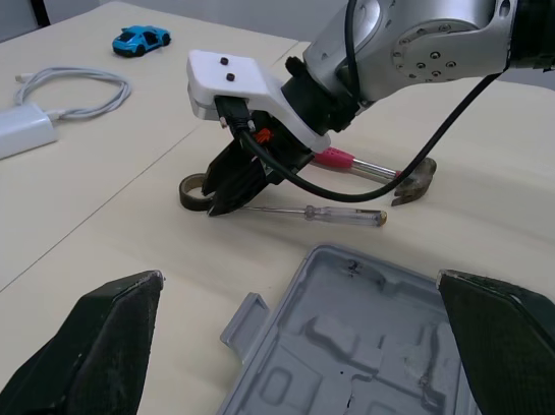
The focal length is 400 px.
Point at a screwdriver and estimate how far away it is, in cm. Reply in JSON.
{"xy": [328, 214], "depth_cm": 35.6}
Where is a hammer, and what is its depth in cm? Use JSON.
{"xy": [413, 187], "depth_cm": 37.2}
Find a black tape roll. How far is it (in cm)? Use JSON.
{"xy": [195, 203], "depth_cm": 36.4}
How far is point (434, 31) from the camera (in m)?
0.218
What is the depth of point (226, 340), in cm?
23.5
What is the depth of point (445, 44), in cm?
22.1
